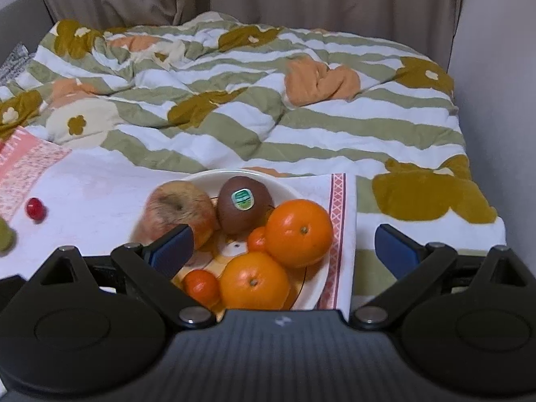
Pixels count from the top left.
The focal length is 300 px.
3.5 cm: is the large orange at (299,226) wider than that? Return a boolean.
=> true
